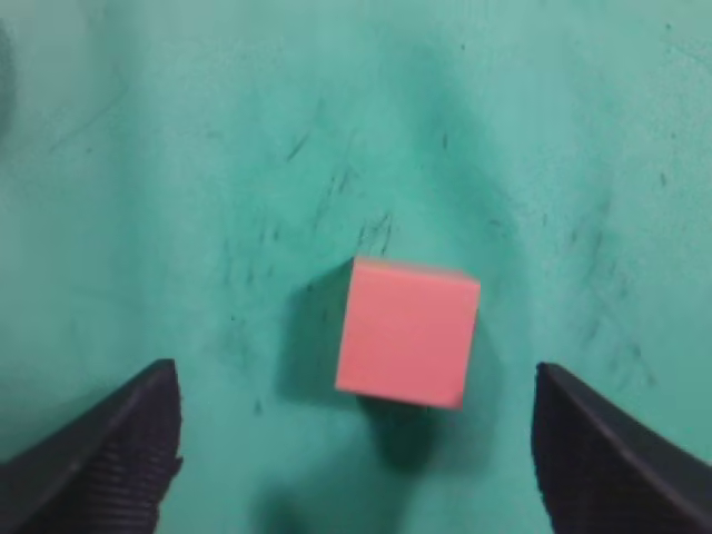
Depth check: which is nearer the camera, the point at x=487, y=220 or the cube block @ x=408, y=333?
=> Should be the cube block @ x=408, y=333.
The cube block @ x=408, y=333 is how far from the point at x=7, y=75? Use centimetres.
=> Roughly 14.3 cm in a straight line.
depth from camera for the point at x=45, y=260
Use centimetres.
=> 16.6 cm from the camera.
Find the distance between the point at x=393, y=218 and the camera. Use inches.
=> About 6.3 in.
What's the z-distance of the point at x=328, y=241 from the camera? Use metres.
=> Estimated at 0.162 m.
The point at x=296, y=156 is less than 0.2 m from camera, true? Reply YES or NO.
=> YES.
